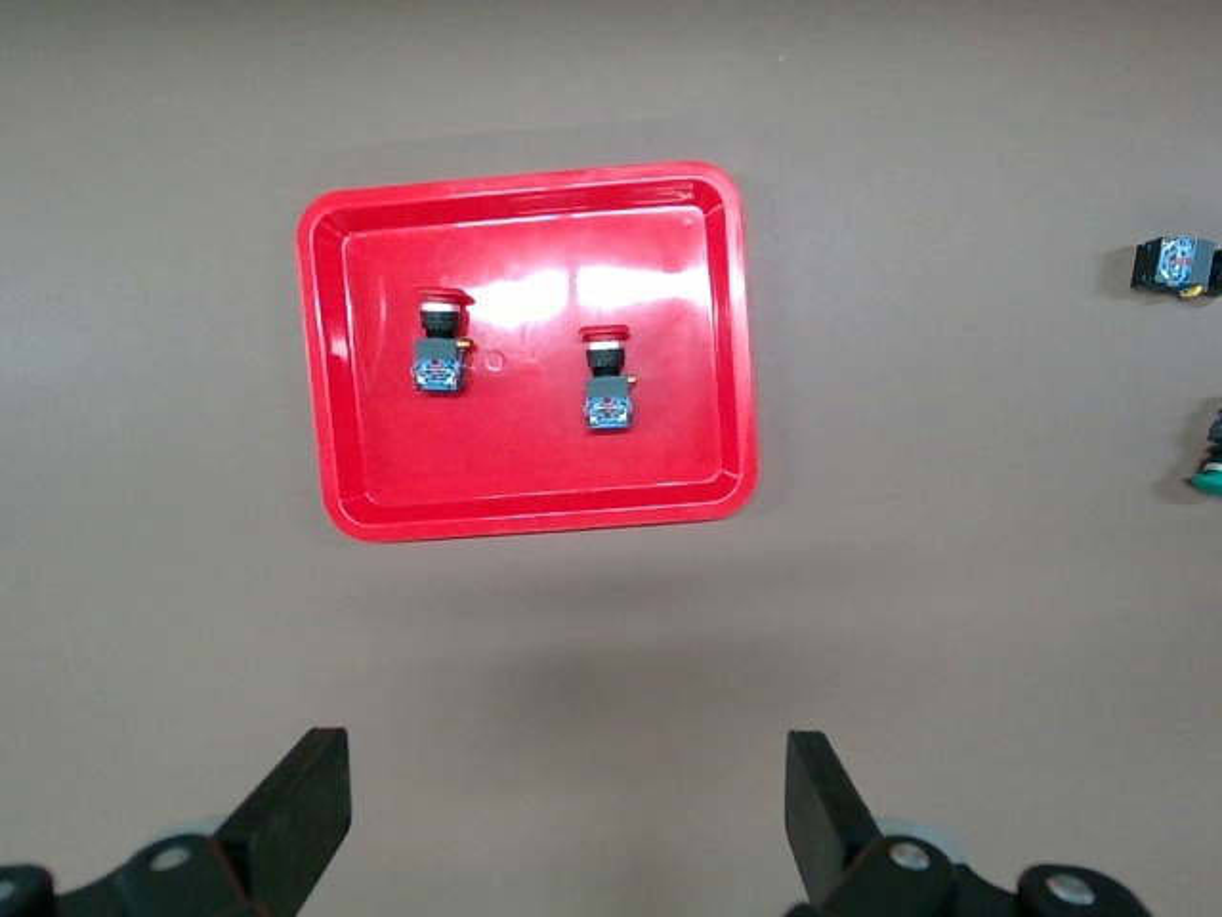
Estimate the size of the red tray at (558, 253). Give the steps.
Physical size: about 32.7 cm
Edge pixels: (310, 368), (747, 337)
Apparent size = sqrt((747 - 310)^2 + (368 - 337)^2) = 438 px
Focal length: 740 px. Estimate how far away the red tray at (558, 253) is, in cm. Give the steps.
Depth = focal length * physical size / apparent size = 740 * 32.7 / 438 = 55.2 cm
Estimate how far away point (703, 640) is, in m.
0.596
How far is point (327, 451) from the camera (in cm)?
56.2
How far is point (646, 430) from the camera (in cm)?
58.2
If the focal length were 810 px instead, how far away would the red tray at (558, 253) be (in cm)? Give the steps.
Depth = focal length * physical size / apparent size = 810 * 32.7 / 438 = 60.5 cm
